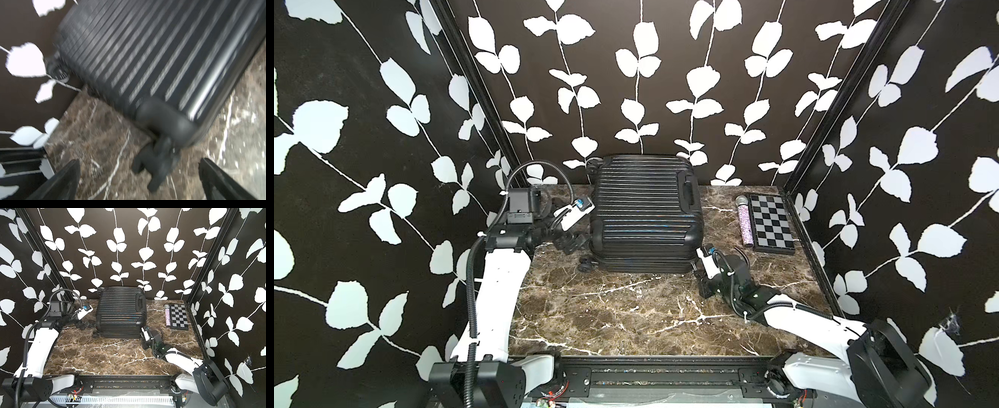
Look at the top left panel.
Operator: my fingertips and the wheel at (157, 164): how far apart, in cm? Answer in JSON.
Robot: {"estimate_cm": 6.7}
